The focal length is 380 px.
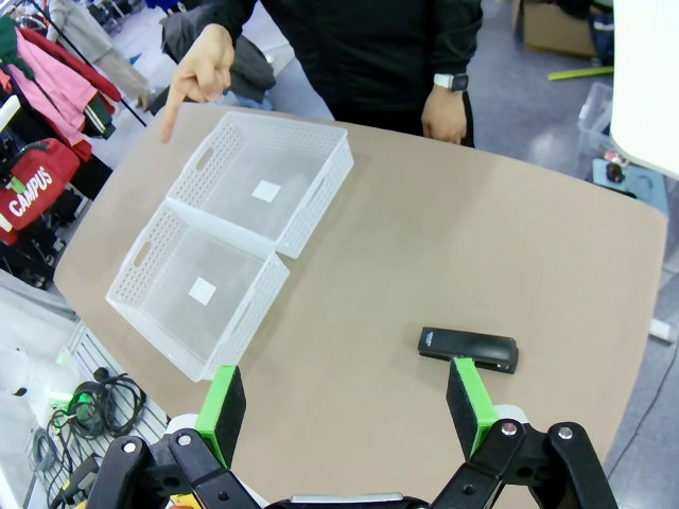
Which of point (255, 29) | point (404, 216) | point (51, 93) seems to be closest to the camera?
point (404, 216)

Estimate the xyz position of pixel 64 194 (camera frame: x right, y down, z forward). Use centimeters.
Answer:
(-225.9, -55.7, 255.8)

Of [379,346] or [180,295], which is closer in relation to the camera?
[379,346]

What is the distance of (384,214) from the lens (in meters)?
0.569

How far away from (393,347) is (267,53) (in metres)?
2.764

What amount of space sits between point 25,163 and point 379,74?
2.163 ft

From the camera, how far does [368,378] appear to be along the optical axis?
0.475 meters

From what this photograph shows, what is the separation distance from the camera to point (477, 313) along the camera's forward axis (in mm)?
462

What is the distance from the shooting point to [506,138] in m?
1.624

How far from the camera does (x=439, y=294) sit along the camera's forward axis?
0.490 metres

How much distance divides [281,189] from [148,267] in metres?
0.289

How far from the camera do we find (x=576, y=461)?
0.244 ft

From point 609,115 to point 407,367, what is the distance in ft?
5.547

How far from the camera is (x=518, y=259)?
18.58 inches

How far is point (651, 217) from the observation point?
41.8 cm

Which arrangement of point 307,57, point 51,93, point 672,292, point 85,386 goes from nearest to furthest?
point 307,57
point 85,386
point 672,292
point 51,93

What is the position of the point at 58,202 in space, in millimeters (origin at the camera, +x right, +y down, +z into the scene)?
(-2294, -494, 2532)

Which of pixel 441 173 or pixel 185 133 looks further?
pixel 185 133

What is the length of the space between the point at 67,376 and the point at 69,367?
0.055 m

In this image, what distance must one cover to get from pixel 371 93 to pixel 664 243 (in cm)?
56.9

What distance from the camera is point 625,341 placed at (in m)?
0.376

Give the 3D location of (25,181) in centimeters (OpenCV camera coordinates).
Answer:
(-57.1, -14.7, 52.3)

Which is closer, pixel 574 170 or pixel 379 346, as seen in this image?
pixel 379 346
